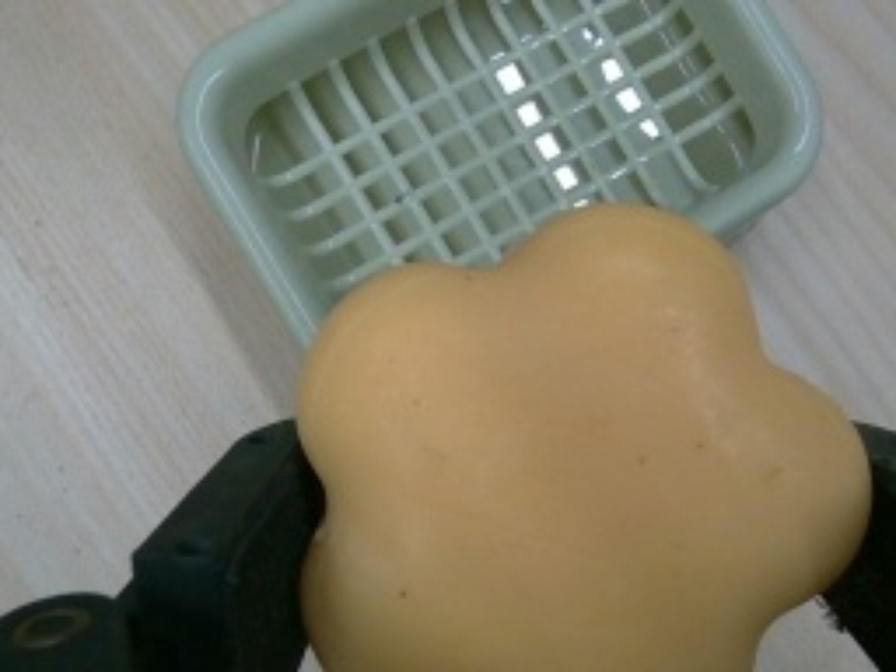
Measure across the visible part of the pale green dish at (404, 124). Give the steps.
True span: about 12.4 cm
Edge pixels: (212, 191), (791, 53)
Apparent span = sqrt((791 - 212)^2 + (191 - 53)^2) = 595 px
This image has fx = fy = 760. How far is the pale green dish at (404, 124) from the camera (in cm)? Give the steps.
Distance = focal length * true span / apparent span = 760 * 12.4 / 595 = 15.8 cm
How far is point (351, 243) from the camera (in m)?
0.169
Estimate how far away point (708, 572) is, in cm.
7.3
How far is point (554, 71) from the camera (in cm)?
17.7
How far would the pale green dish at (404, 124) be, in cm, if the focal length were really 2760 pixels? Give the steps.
Distance = focal length * true span / apparent span = 2760 * 12.4 / 595 = 57.5 cm
